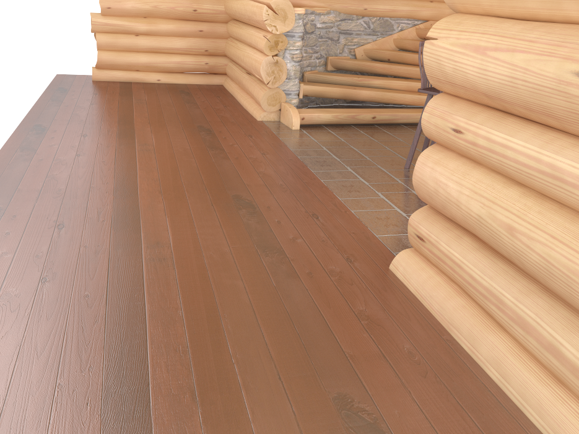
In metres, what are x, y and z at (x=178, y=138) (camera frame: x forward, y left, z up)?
(6.51, 1.32, 0.93)

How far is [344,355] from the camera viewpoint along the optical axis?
2756 mm

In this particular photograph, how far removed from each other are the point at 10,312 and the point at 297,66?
5.58 meters

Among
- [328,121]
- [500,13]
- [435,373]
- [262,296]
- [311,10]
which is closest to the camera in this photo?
[435,373]

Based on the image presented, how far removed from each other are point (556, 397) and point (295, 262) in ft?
5.91

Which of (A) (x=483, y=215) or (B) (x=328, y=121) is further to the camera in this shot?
(B) (x=328, y=121)

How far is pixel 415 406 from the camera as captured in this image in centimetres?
244

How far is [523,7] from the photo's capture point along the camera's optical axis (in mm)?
2654

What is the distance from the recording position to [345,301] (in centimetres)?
325

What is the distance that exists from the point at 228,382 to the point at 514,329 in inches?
54.5

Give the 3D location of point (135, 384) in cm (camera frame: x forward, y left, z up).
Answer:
(246, 69, -75)

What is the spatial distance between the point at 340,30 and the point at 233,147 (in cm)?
365

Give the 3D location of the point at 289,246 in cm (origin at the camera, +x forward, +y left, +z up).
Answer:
(392, 0, -21)

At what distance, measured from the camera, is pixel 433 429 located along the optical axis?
91.0 inches

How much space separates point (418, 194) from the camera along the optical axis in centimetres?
349

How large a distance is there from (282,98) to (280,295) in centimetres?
486

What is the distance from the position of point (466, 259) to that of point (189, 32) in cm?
825

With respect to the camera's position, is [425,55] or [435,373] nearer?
[435,373]

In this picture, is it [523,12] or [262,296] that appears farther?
[262,296]

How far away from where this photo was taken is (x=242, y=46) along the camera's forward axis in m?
9.02

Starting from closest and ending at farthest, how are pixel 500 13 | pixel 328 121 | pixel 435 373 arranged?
pixel 435 373 → pixel 500 13 → pixel 328 121

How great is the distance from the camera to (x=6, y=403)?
2.29 meters

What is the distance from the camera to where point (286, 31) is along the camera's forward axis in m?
7.28
